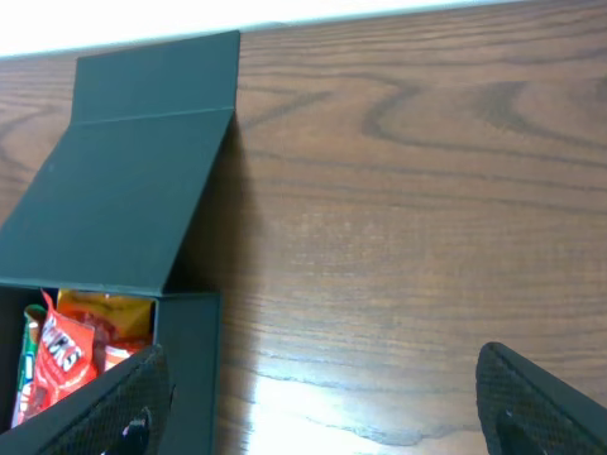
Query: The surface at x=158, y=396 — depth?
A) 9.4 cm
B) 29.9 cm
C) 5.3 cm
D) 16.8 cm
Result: A
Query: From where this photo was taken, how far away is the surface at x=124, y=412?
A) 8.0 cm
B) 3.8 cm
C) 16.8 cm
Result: A
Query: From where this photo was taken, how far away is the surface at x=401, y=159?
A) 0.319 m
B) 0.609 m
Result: A
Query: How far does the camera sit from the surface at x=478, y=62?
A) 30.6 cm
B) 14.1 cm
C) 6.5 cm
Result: A
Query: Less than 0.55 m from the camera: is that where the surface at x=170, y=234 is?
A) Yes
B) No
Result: A
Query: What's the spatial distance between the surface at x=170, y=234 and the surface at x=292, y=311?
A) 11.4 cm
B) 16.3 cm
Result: A
